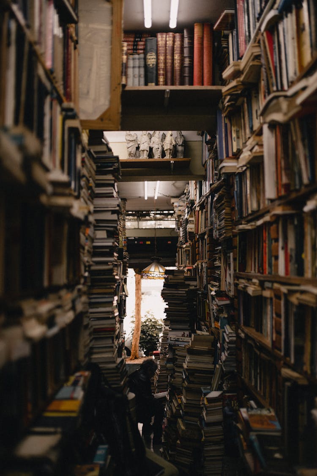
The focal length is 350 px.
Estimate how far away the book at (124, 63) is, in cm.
299.6
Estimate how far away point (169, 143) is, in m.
4.793
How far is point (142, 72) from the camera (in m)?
3.104
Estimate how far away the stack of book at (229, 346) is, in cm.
277.5
